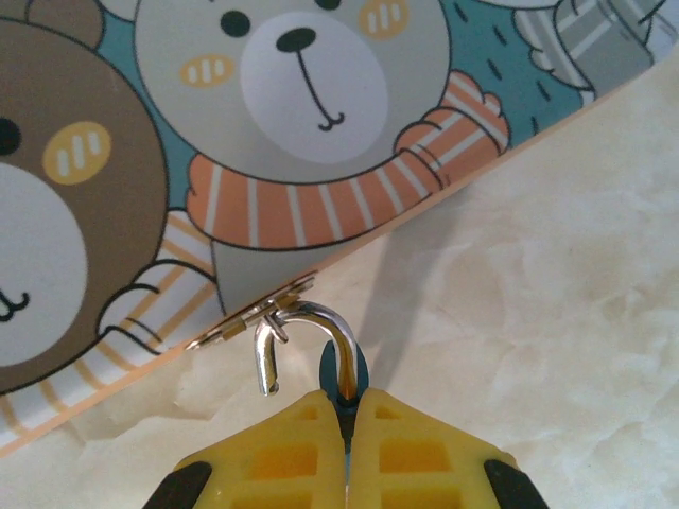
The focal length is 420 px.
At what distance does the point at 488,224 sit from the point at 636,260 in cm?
5.3

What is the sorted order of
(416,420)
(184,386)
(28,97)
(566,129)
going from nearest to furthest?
(28,97) → (416,420) → (184,386) → (566,129)

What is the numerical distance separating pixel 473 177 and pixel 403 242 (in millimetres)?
72

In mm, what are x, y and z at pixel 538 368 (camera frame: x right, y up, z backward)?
(63, -35, -131)

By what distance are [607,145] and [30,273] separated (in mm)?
165

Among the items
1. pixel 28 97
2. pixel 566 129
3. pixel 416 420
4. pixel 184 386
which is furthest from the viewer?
pixel 566 129

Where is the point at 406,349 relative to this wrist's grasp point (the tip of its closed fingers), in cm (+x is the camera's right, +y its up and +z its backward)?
(2.0, 0.8, -3.4)

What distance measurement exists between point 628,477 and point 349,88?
14.8 centimetres

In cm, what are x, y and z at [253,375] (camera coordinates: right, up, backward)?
(-2.5, -3.4, -12.2)

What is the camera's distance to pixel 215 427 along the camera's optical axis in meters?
0.12

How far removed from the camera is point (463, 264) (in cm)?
13.3

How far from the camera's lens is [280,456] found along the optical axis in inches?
2.82

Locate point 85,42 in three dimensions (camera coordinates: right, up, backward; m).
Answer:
(-0.034, 0.029, -0.054)

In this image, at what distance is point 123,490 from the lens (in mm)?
115

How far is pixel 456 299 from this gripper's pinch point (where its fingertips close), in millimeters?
57

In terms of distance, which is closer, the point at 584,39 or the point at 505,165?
the point at 584,39

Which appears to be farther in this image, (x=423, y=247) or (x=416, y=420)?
(x=423, y=247)

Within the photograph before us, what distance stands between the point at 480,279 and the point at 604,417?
0.06 metres

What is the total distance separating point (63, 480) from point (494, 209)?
0.15 metres

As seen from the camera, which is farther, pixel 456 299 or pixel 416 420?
pixel 456 299

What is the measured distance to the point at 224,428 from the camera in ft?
0.39

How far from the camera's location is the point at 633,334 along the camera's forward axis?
136mm

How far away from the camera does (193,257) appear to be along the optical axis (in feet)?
0.17

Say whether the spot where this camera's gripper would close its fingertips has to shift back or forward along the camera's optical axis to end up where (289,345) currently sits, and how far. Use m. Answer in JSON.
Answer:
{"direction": "forward", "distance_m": 0.031}

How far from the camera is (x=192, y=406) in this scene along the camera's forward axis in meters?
0.12

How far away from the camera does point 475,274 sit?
13.3cm

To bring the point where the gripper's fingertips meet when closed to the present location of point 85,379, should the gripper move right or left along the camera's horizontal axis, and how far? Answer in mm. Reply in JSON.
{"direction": "left", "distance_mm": 31}
